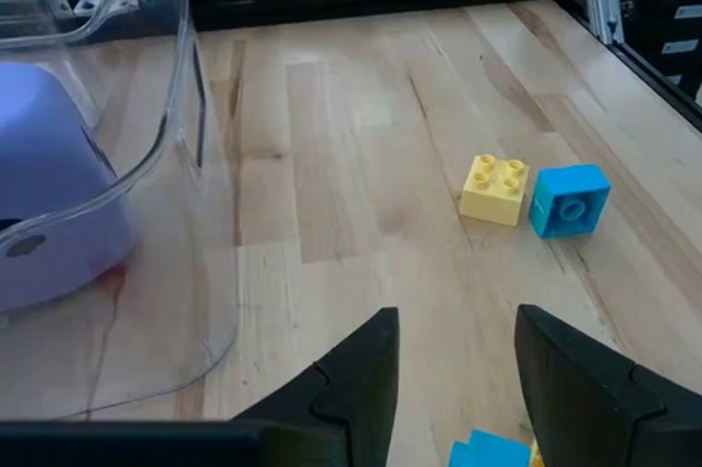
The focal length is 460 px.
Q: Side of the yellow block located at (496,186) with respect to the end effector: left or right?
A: right
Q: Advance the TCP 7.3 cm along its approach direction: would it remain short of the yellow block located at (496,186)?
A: yes
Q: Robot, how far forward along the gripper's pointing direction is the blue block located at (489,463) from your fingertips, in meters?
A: 0.012 m
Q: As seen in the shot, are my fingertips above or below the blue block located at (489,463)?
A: above
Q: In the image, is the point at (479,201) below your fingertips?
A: no
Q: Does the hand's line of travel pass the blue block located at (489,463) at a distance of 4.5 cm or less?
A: no
